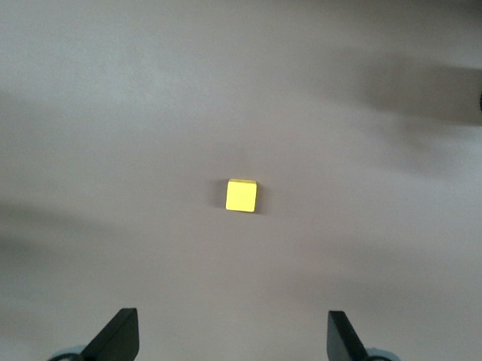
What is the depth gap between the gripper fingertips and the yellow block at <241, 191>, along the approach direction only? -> Approx. 397 mm.
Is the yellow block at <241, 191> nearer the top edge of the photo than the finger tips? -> Yes.
